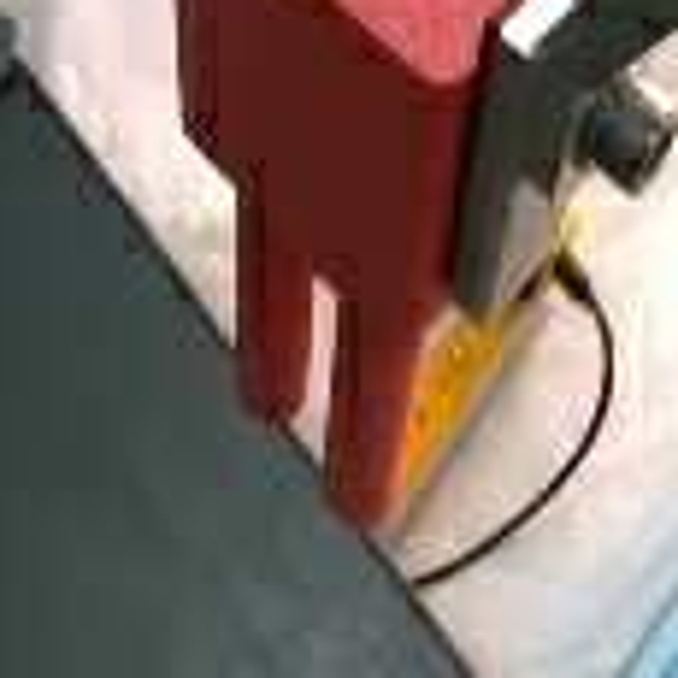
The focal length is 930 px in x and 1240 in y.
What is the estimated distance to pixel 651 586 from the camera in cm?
53.9

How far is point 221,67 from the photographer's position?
0.432 feet

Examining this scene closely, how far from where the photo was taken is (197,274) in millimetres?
657

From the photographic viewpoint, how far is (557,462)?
572 millimetres

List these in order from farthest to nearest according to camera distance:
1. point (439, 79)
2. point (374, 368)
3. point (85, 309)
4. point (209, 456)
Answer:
point (85, 309) > point (209, 456) > point (374, 368) > point (439, 79)

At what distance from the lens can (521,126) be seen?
0.108 m

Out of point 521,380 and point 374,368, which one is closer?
point 374,368

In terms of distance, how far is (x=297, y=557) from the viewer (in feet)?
1.645

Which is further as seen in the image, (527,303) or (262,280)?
(527,303)

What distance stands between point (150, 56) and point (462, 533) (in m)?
0.357

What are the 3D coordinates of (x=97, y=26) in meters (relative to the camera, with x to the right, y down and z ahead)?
(-0.193, -0.187, 0.722)

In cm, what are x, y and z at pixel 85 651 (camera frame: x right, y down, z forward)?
(-12.8, 11.8, 46.1)

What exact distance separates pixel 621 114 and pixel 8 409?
472 millimetres

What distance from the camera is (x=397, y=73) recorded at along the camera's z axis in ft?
0.361

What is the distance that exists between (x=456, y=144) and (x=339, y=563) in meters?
0.404

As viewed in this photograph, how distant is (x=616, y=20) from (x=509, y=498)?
0.498 meters

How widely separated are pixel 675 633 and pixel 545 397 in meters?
0.128

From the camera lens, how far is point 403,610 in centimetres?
49.6

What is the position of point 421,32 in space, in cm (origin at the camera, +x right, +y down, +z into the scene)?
(1.0, -2.8, 11.1)

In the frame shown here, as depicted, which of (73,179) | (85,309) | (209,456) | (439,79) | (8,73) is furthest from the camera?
(8,73)

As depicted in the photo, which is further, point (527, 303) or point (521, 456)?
point (521, 456)

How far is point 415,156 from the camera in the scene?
114mm

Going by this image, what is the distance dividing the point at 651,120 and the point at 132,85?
644 millimetres
